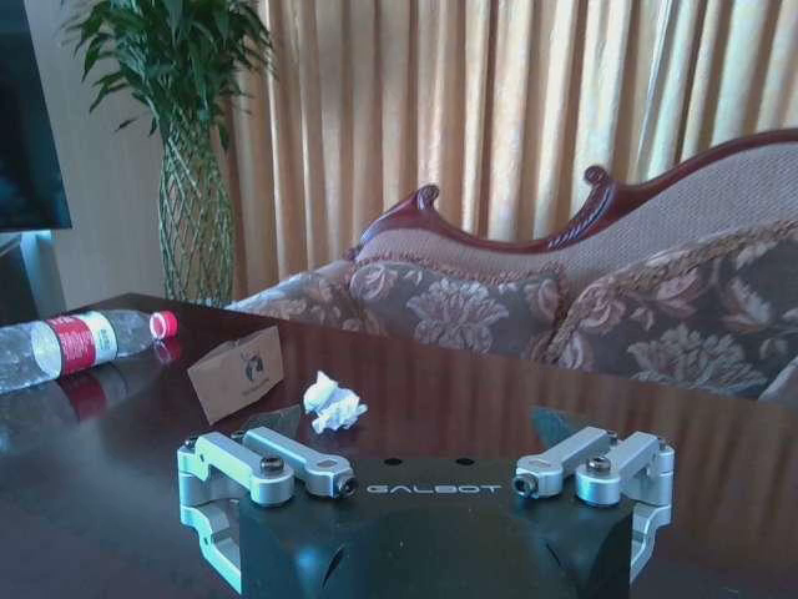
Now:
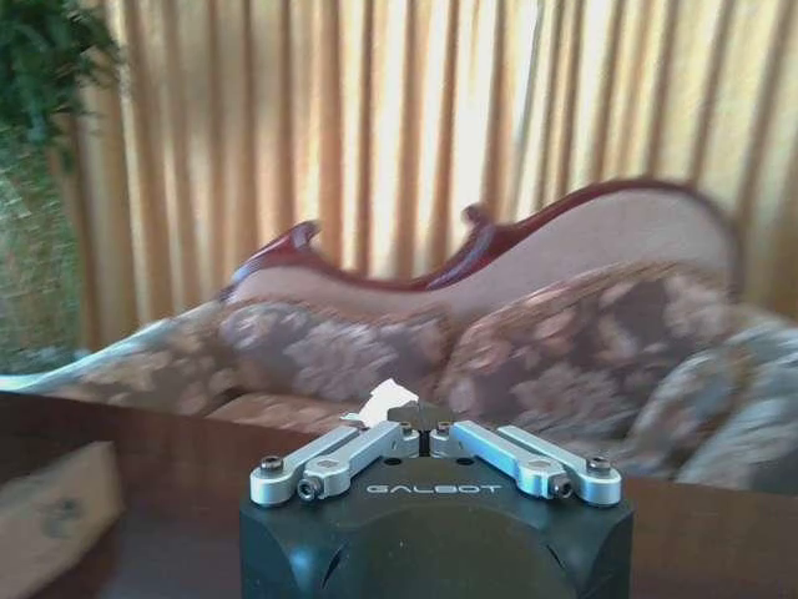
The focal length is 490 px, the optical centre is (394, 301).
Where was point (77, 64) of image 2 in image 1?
[235, 50]
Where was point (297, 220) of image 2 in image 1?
[419, 185]
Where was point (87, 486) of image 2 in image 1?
[270, 353]
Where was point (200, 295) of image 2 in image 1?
[328, 256]
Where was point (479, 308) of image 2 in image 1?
[597, 269]
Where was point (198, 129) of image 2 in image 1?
[330, 102]
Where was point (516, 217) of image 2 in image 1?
[646, 177]
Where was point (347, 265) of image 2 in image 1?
[465, 227]
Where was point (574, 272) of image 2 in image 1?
[705, 233]
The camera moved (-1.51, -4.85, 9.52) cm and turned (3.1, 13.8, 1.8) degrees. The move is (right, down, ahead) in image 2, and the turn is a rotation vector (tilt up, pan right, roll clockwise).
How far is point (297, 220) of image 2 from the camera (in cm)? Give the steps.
Match in image 1: (419, 185)
Lens distortion: small
Corrected for the turn = (419, 185) rotated by (-3.1, -13.8, -1.8) degrees = (297, 212)
Shift in y = 212 - 220 = -8 px, too small to triangulate
Depth ~ 223.2 cm
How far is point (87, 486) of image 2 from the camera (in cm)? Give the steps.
Match in image 1: (270, 353)
Lens distortion: small
Corrected for the turn = (270, 353) rotated by (-3.1, -13.8, -1.8) degrees = (134, 393)
Shift in y = 393 - 486 = -93 px
Pixels from centre = 393 - 301 = 92 px
Depth = (focal length * move down - pixels from centre * move ahead) / shift = (490 * (-4.85) - 92 * 9.52) / (-93) = (-2376.5 - 875.84) / (-93) = -3252.34 / (-93) = 35.0 cm
